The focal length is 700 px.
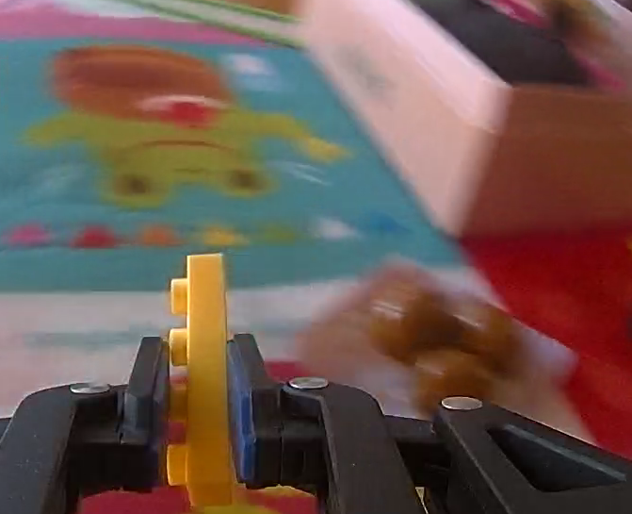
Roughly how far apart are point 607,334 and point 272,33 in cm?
26.5

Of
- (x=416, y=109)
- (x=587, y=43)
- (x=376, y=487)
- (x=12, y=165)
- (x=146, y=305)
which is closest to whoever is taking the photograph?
(x=376, y=487)

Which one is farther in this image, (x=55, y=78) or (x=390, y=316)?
(x=55, y=78)

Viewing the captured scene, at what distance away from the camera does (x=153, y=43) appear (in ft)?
1.192

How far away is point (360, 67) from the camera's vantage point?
0.335 metres

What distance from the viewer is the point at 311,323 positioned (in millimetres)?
227

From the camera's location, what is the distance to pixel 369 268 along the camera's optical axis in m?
0.256

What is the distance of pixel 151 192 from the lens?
26.2 cm

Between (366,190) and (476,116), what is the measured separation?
0.199 feet

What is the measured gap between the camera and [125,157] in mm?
276

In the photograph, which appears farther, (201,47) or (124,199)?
(201,47)

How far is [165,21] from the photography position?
39.2 centimetres

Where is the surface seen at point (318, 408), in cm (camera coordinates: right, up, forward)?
(0.1, -2.2, 9.9)

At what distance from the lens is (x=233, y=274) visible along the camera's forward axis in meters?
0.237

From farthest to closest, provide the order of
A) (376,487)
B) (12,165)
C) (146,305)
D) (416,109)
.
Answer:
(416,109) → (12,165) → (146,305) → (376,487)

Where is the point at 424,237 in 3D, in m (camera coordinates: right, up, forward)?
(0.043, 0.007, 0.278)

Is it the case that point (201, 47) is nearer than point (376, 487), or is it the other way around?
point (376, 487)

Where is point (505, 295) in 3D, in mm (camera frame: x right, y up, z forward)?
(72, -15, 260)

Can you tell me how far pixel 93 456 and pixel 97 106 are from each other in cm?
24.4

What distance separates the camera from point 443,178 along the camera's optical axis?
277 millimetres

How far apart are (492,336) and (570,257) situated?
89mm

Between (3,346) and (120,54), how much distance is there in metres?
0.205

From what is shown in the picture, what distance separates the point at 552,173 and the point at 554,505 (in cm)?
22.4
